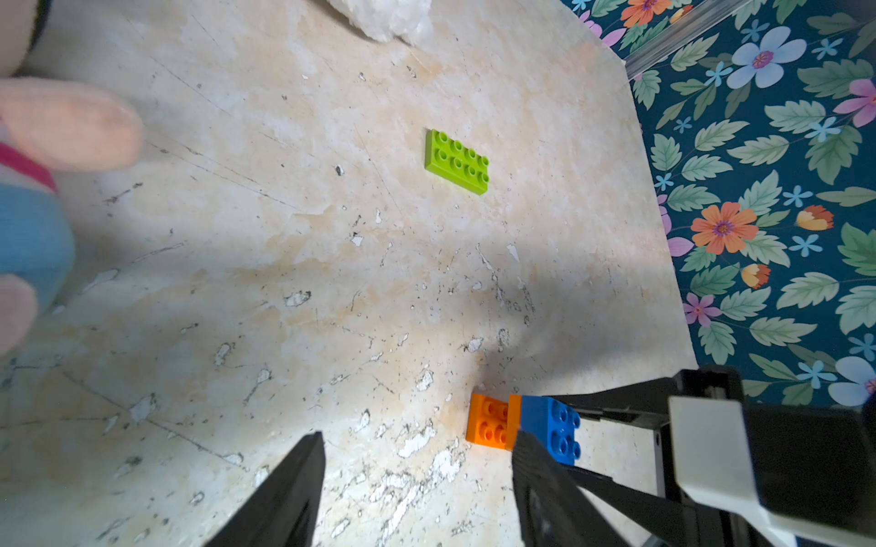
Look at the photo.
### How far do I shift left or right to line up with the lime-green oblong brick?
It comes to 3.0 centimeters right.

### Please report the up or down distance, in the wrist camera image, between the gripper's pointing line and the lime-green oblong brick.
Estimate: 5.2 centimeters up.

